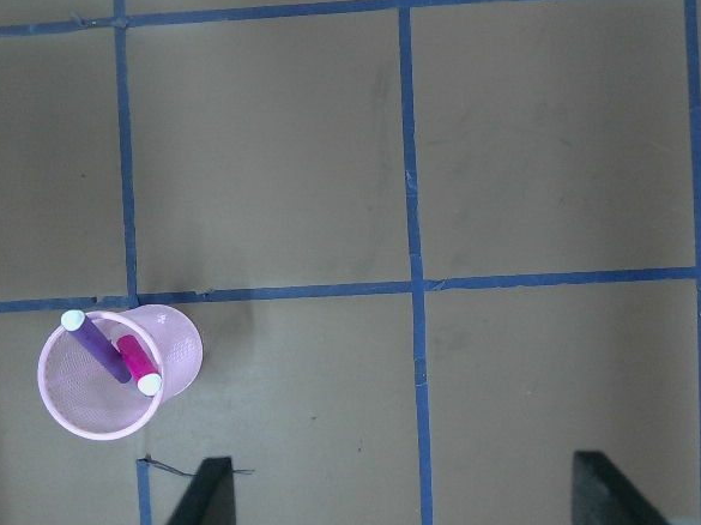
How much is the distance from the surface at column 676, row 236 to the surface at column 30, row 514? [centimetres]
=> 61.4cm.
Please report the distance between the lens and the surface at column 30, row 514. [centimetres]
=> 49.9cm.
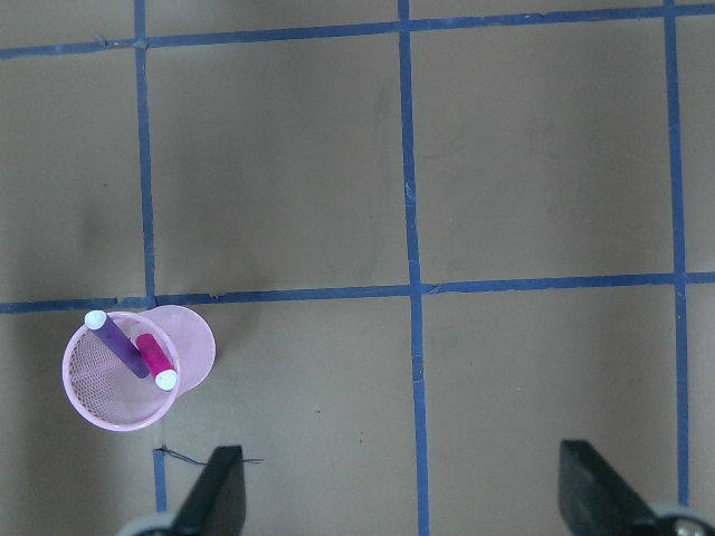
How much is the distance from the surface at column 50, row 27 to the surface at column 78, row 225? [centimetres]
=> 18.7cm.
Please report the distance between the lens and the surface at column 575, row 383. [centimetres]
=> 47.5cm.
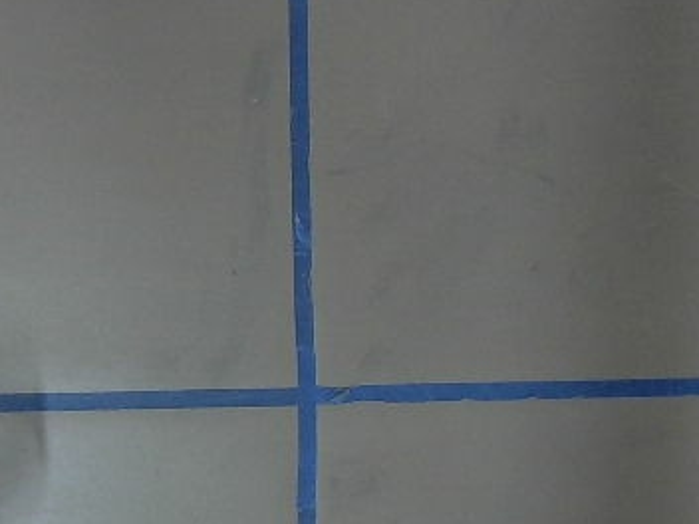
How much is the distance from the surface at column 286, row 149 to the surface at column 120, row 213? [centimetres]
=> 9.5cm.
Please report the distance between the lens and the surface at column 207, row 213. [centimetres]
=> 49.2cm.
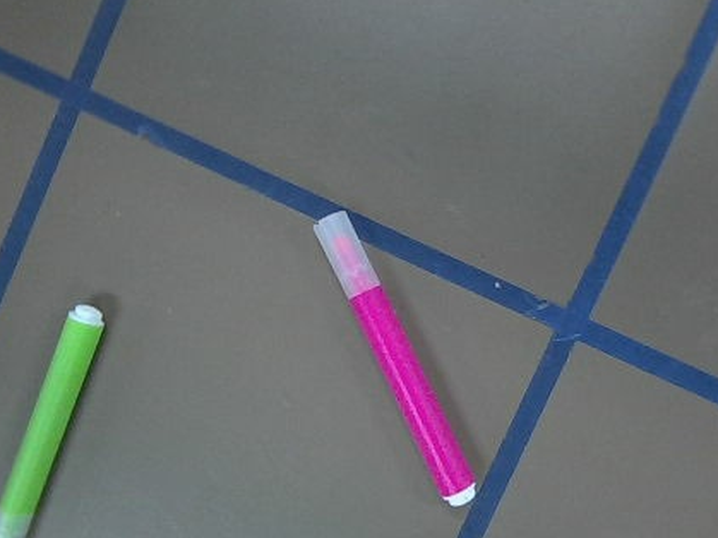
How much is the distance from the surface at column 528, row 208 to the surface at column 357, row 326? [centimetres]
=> 8.9cm.
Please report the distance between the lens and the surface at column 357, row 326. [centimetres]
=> 34.5cm.
